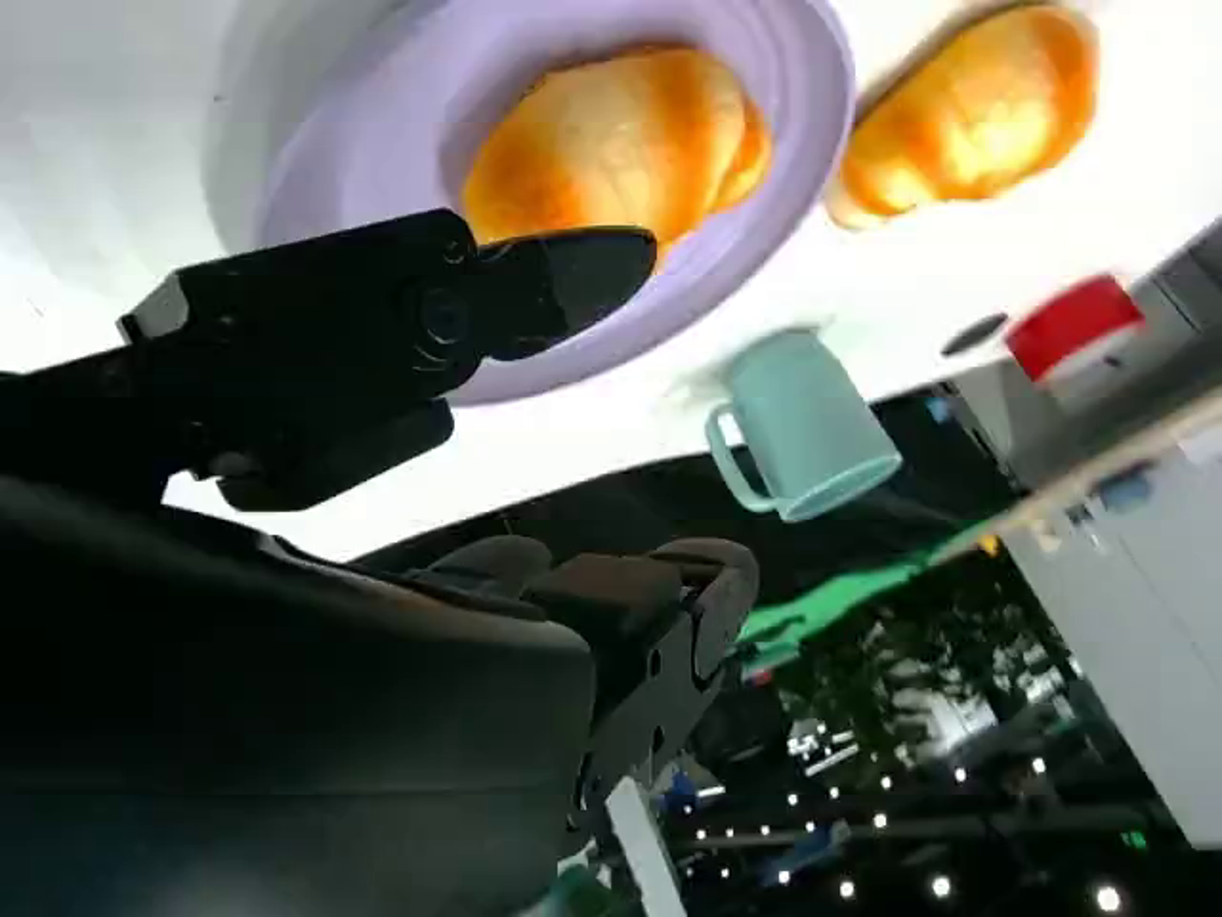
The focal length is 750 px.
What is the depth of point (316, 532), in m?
0.43
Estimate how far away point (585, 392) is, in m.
0.41
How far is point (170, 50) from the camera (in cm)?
16.5
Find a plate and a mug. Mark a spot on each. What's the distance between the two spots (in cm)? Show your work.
Plate: at (405, 113), depth ≈ 20.1 cm
Mug: at (816, 440), depth ≈ 42.8 cm
Offset across the image ≈ 19.0 cm
Depth offset = 42.8 - 20.1 = 22.7 cm
Straight-line distance = sqrt(offset across the image^2 + depth offset^2) = sqrt(19.0^2 + 22.7^2) = 29.6 cm
